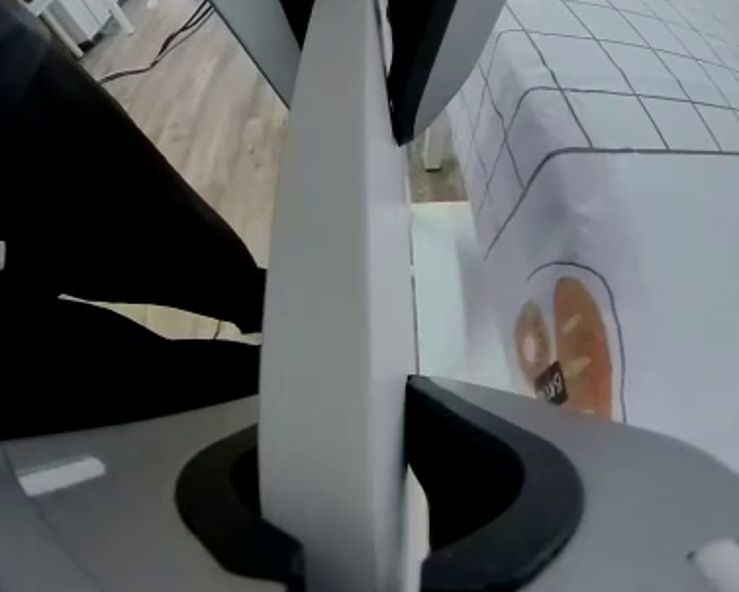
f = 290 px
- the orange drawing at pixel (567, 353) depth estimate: 5 inches
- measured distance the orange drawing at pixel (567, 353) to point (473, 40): 6 inches
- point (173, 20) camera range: 54 inches
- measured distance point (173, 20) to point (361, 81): 108 inches
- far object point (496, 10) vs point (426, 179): point (426, 179)
